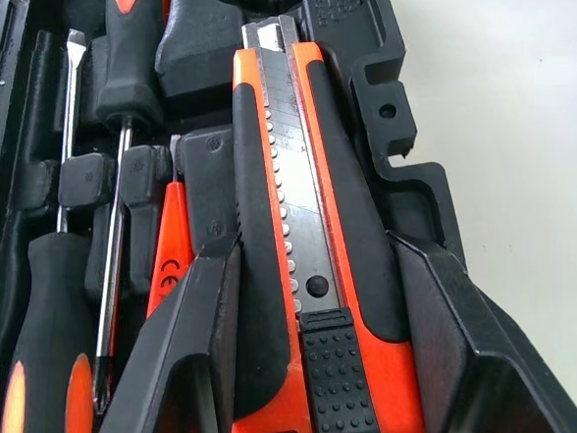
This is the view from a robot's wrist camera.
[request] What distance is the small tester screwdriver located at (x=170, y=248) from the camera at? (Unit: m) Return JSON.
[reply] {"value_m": 0.114}
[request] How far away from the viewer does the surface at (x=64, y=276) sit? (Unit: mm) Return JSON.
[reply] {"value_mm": 119}
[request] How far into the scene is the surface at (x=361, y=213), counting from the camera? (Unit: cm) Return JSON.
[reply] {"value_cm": 10.5}
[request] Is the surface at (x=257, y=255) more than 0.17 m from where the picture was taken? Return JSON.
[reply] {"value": false}
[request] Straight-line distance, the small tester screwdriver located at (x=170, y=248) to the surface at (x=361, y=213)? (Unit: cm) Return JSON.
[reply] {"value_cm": 5.6}
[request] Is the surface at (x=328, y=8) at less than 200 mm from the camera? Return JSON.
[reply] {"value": true}
